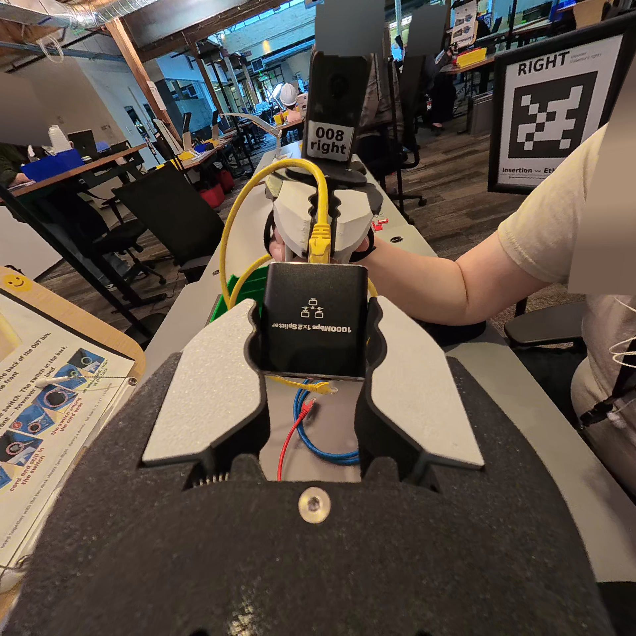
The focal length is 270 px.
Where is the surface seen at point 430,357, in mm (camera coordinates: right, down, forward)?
(38, 13, 90)

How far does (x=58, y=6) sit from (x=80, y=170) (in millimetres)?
4201

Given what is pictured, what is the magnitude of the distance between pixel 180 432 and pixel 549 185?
444mm

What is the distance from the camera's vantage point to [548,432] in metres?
0.32

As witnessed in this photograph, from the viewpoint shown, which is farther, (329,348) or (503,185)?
(503,185)

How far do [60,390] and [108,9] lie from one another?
669.3 centimetres

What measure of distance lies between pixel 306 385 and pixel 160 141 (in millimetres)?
5483

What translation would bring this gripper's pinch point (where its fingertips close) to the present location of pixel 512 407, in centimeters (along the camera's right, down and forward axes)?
(25.6, 12.6, 20.6)

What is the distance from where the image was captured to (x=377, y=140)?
1.87 m

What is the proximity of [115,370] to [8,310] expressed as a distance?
0.425 feet

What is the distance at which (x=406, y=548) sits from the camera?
0.04 m

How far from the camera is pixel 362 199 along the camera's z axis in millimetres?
195

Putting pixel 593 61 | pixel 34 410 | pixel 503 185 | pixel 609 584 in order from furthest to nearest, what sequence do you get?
1. pixel 503 185
2. pixel 593 61
3. pixel 34 410
4. pixel 609 584

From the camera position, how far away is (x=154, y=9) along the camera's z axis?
14.577ft

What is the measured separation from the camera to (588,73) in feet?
1.68

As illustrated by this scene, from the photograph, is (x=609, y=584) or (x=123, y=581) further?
(x=609, y=584)

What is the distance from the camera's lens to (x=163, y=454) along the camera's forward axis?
61mm

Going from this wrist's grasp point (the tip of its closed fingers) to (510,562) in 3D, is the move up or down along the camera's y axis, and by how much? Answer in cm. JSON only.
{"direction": "down", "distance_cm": 4.8}

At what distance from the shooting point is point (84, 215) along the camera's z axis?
241.8 centimetres

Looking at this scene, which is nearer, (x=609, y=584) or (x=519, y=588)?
(x=519, y=588)

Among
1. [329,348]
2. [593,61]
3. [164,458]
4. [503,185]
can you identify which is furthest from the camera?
[503,185]

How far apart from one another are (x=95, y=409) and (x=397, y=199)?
8.402 ft

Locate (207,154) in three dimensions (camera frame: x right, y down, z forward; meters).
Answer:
(-1.663, -2.465, 4.016)

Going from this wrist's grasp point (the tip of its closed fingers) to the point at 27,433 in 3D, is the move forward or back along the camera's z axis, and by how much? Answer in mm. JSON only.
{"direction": "forward", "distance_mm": 135}

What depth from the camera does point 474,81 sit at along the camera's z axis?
4.23m

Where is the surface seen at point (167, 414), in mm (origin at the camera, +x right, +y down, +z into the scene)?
(-39, 25, 70)

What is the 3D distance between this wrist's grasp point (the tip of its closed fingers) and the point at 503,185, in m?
0.88
